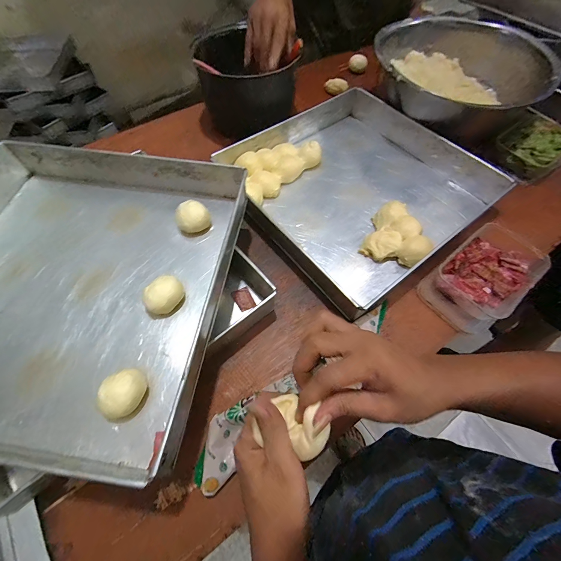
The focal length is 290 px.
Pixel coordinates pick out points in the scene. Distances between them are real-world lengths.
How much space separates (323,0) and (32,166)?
904 millimetres

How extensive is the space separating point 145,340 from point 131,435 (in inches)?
4.33

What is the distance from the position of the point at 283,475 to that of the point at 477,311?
0.402 metres

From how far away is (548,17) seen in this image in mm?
704

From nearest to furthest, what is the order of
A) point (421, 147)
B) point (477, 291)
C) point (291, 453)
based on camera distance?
point (291, 453) → point (477, 291) → point (421, 147)

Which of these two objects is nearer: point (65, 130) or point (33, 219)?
point (33, 219)

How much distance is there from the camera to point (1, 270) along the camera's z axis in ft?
1.359

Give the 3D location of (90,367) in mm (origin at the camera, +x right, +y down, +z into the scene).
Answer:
(-238, 109, 359)

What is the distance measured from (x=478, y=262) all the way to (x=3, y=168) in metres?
0.816

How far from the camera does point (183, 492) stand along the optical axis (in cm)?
35.2

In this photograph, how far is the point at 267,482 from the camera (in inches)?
7.94

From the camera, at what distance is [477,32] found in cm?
72.6

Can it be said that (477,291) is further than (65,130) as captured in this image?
No

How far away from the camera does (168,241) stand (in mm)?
454

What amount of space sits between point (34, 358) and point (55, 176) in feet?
1.114

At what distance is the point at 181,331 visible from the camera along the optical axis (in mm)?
378

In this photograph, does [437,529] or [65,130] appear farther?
[65,130]

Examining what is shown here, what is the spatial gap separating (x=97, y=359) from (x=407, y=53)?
100.2 centimetres

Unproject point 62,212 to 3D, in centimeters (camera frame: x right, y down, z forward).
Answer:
(-36.6, -11.4, 47.9)

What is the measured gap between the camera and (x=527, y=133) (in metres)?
0.626

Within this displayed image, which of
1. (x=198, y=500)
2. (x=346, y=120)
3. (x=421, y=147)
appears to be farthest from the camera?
(x=346, y=120)

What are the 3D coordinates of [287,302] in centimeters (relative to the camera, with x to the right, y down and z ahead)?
(1.1, 3.6, 47.1)

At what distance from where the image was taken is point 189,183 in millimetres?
484
